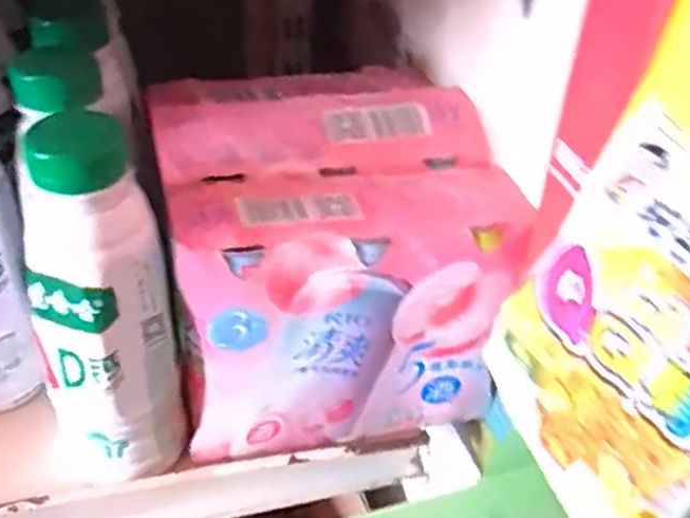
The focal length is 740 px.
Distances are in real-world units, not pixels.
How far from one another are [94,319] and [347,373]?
13.0 centimetres

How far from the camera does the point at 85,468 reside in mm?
366

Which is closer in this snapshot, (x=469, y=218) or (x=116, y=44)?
(x=469, y=218)

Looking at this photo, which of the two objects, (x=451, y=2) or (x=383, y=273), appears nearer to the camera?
(x=383, y=273)

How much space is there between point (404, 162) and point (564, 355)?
0.621ft

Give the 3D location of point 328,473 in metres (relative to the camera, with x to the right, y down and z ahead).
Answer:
(-0.010, 0.121, 0.418)

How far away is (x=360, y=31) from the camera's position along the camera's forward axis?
0.608m

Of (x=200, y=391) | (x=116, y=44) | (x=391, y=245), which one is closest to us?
(x=391, y=245)

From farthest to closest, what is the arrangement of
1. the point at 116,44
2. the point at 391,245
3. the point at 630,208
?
the point at 116,44, the point at 391,245, the point at 630,208

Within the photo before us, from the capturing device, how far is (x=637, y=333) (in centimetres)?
19.5

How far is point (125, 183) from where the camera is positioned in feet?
0.974

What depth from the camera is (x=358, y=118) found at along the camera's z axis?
1.289 ft

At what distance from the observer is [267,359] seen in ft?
1.173

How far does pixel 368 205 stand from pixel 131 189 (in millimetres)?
112

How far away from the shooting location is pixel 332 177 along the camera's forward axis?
1.210 ft

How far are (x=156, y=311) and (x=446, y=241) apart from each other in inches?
5.35

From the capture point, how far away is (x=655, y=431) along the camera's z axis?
187 mm

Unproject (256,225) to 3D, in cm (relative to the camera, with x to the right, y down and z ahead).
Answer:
(-3.9, -1.5, 32.5)

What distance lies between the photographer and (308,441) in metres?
0.405

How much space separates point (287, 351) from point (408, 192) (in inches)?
3.86

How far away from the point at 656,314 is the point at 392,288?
6.68 inches

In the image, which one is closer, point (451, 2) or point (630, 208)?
point (630, 208)

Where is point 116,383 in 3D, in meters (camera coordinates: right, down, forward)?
(-0.104, 0.056, 0.333)
